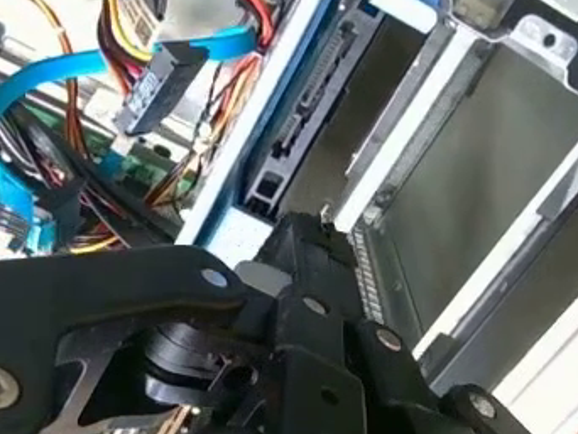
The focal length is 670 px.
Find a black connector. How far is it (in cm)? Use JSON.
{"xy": [174, 66], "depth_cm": 14.4}
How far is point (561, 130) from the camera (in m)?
0.22
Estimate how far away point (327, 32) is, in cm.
17.8
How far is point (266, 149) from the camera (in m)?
0.19
